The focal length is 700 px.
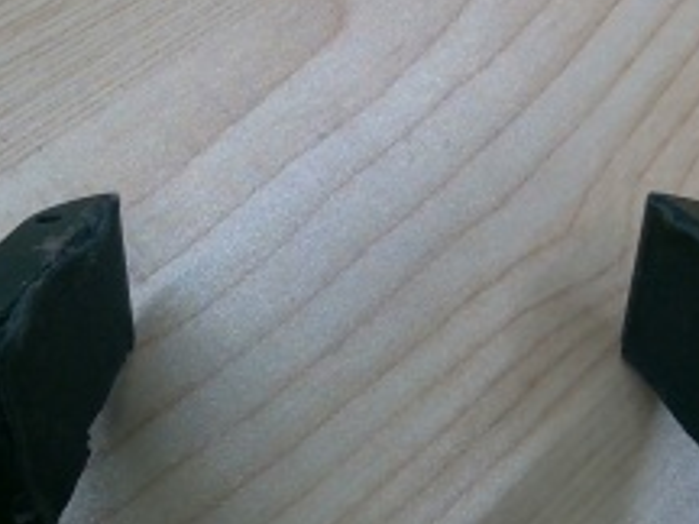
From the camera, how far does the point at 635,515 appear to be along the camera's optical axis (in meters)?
0.094

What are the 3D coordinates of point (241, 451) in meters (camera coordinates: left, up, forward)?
(0.015, -0.026, 0.095)

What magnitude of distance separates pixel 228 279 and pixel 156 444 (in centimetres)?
2.6

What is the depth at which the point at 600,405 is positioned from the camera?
0.327 ft

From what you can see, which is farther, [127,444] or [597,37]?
[597,37]

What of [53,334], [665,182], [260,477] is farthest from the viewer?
[665,182]

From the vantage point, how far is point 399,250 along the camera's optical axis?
109 mm

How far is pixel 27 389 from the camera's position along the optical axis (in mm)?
66

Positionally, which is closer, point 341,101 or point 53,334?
point 53,334

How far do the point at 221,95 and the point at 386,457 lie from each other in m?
0.066

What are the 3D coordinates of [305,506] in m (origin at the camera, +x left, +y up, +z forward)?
(0.006, -0.032, 0.092)

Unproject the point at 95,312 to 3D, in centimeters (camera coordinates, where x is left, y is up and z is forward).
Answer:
(2.9, -0.6, 8.1)

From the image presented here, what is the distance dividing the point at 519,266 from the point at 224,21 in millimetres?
68

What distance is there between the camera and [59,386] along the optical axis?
0.072m

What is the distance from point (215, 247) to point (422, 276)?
0.032 metres

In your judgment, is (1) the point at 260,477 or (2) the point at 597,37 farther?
(2) the point at 597,37

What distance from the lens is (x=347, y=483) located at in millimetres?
94

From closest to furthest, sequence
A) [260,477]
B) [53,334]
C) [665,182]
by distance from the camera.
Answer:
[53,334]
[260,477]
[665,182]

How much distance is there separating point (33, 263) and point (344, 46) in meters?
0.073

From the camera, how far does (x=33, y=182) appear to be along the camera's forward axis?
111 millimetres

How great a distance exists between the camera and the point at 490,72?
0.406 feet

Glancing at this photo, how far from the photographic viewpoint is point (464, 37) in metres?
0.127

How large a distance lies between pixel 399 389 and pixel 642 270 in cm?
3.6
